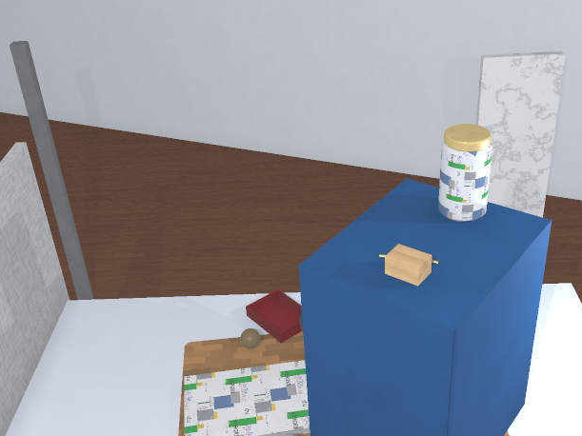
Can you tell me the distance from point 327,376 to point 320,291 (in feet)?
0.51

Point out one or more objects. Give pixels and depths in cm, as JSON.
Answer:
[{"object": "tray", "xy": [276, 315], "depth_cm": 148.6}, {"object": "ball", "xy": [250, 338], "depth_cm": 138.5}, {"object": "book", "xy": [245, 405], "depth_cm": 126.9}, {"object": "jar", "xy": [465, 172], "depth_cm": 101.2}]

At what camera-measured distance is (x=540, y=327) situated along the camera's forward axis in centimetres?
141.1

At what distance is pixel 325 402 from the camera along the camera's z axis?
1094 mm

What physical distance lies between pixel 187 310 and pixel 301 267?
1.955 ft

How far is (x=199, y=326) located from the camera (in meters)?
1.48

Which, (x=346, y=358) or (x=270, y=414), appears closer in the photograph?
(x=346, y=358)

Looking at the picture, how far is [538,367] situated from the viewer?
4.329 feet

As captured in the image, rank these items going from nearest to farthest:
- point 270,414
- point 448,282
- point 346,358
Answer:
point 448,282 → point 346,358 → point 270,414

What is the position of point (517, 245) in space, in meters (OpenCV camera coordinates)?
(0.314, 0.038, 1.002)

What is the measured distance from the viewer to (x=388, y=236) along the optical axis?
1.04 m

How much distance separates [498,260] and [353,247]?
19.7cm

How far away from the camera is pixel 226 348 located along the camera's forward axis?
141.3 cm

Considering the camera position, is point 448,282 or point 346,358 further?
point 346,358

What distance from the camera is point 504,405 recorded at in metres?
1.14

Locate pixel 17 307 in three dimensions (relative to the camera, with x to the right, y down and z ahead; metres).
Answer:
(-0.503, 0.164, 1.326)

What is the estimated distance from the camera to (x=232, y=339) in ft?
4.71

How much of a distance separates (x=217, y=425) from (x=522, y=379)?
0.51m
